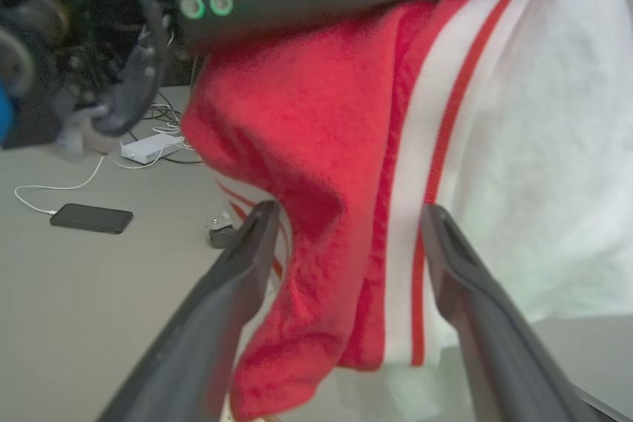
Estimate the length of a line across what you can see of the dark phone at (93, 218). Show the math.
Real size ≈ 17.7 cm
Edges: (56, 213), (128, 223)
Size in pixels = √((128 - 56)² + (223 - 213)²) = 73 px
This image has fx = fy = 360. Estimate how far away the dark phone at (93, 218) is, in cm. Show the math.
Distance = focal length · real size / size in pixels = 360 · 17.7 / 73 = 87.3 cm
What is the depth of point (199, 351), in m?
0.06
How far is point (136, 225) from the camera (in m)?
0.90
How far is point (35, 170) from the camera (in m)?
1.00
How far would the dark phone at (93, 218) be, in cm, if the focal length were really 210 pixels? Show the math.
Distance = focal length · real size / size in pixels = 210 · 17.7 / 73 = 50.9 cm
